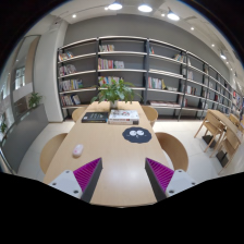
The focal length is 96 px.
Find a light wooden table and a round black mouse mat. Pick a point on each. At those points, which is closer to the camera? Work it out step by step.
Light wooden table: pixel (114, 163), depth ≈ 47.9 cm
Round black mouse mat: pixel (136, 135), depth ≈ 70.0 cm
Depths: 47.9 < 70.0
Answer: light wooden table
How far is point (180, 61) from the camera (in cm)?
166.1
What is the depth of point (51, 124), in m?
2.29
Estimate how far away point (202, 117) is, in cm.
247.6
